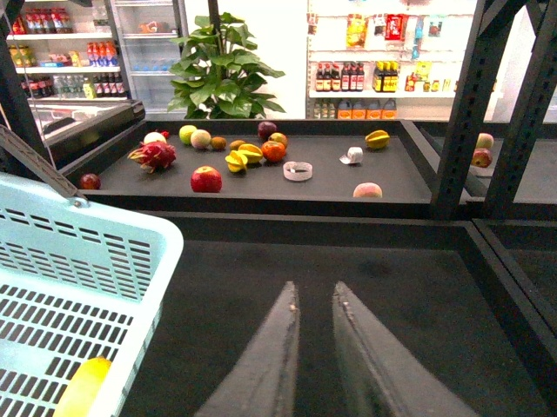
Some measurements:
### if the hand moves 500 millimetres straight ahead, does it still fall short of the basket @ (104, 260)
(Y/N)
N

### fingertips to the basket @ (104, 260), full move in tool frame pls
Left by 9.6 inches, then down by 8.6 inches, then forward by 11.5 inches

